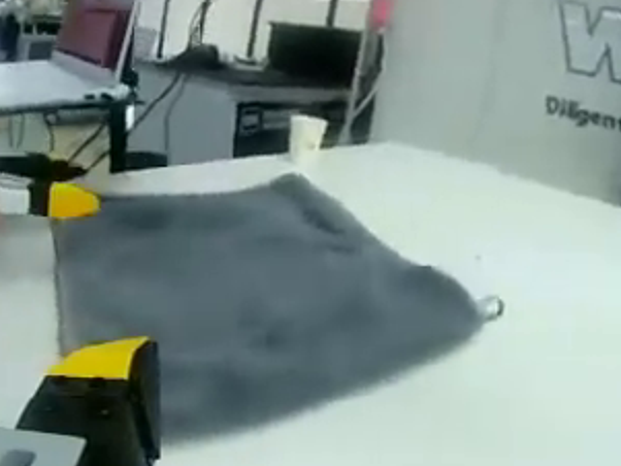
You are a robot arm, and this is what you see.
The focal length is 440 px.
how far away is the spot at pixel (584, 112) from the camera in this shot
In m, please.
Approx. 2.20 m.
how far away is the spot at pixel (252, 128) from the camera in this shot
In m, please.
Approx. 2.38 m.
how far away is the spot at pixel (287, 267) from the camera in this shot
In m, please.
Approx. 0.43 m.
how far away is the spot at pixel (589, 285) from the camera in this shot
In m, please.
Approx. 0.47 m.
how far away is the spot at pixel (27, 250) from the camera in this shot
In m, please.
Approx. 0.38 m.
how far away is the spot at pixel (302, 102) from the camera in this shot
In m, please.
Approx. 2.55 m.
